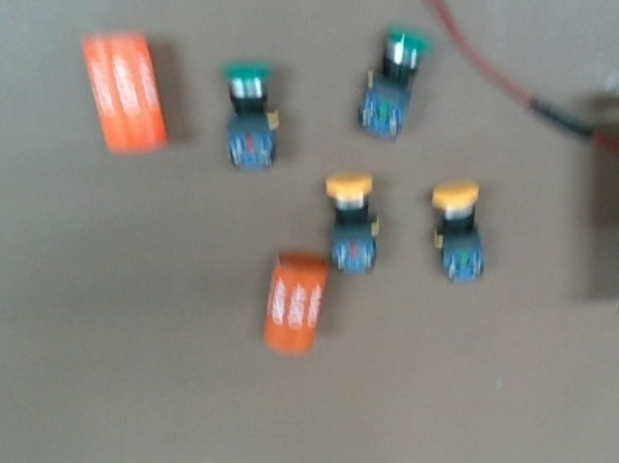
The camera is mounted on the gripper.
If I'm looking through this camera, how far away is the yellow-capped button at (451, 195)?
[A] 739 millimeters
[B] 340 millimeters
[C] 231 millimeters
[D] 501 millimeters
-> D
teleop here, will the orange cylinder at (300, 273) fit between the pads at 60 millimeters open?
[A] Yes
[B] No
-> A
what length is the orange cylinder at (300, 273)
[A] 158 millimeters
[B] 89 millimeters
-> B
